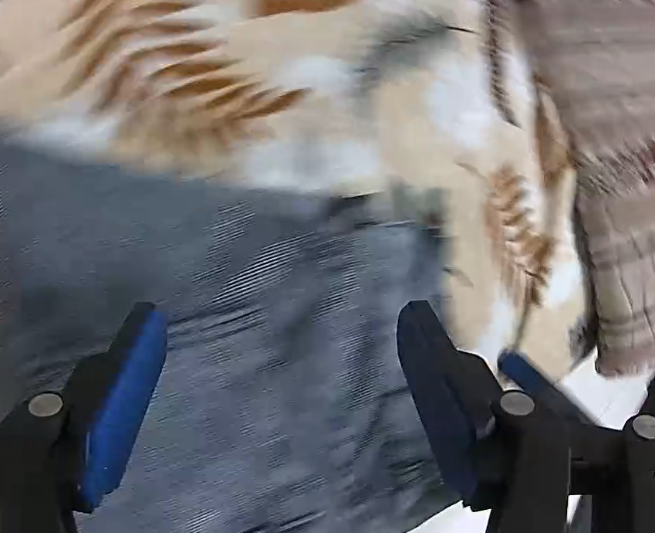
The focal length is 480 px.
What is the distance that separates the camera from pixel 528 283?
451 mm

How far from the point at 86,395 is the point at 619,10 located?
2.392 ft

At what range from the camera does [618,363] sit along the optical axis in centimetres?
51.4

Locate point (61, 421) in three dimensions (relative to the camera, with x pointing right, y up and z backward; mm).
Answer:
(-45, -29, -71)

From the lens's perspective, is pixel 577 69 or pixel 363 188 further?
pixel 577 69

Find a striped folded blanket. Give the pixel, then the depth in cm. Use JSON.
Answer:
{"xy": [636, 115], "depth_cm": 50.5}

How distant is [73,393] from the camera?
0.264ft

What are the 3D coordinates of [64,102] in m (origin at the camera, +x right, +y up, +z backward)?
(-0.141, 0.084, -0.215)

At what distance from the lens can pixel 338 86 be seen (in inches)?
13.23

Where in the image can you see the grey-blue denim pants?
(220, 298)

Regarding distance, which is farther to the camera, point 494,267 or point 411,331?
point 494,267

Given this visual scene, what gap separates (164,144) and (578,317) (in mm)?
494

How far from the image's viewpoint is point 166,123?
0.829 ft

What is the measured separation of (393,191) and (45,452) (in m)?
0.319

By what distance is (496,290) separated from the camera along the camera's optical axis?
41.6cm

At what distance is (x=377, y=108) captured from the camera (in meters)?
0.362

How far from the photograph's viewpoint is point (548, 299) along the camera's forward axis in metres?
0.468

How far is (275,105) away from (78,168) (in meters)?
0.163
